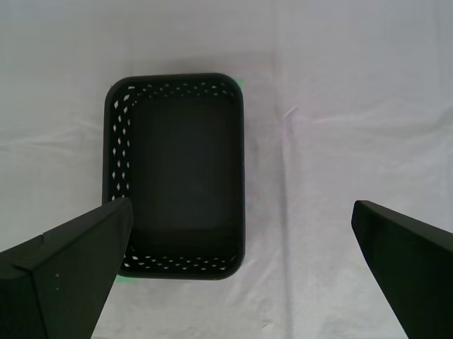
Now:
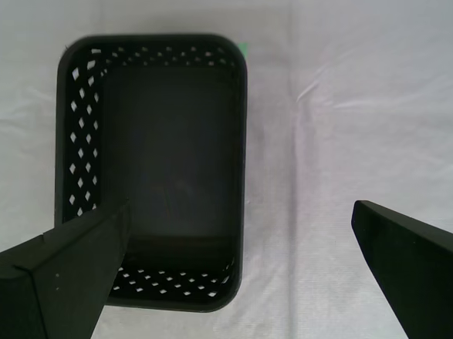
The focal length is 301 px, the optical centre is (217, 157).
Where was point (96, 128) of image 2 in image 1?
[128, 145]
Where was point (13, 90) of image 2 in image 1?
[63, 119]
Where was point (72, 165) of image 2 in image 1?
[114, 172]
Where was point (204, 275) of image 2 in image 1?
[216, 258]
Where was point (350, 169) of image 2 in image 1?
[327, 170]
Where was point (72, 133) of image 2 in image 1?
[114, 148]
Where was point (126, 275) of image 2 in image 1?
[153, 260]
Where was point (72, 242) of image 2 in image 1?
on the gripper
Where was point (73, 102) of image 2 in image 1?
[114, 125]
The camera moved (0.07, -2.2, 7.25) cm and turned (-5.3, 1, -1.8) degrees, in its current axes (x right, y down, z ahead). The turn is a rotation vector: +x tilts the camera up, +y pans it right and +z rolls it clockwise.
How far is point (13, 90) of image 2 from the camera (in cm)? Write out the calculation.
Same point in image 1: (63, 119)
Lens distortion: small
Without the rotation = (63, 119) rotated by (5.3, -1, 1.8) degrees = (55, 85)
Disparity in x = 55 − 13 = 42 px
Pixels from centre = 55 − 217 = -162 px
Depth = (focal length × move right − pixels from centre × move ahead) / disparity = (301 × 0.07 − (-162) × 7.25) / 42 = (21.07 − (-1174.5)) / 42 = 1195.57 / 42 = 28.5 cm
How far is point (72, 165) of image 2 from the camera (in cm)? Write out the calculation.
Same point in image 1: (114, 172)
Lens distortion: small
Without the rotation = (114, 172) rotated by (5.3, -1, 1.8) degrees = (108, 141)
Disparity in x = 108 − 72 = 36 px
Pixels from centre = 108 − 217 = -109 px
Depth = (focal length × move right − pixels from centre × move ahead) / disparity = (301 × 0.07 − (-109) × 7.25) / 36 = (21.07 − (-790.25)) / 36 = 811.32 / 36 = 22.5 cm
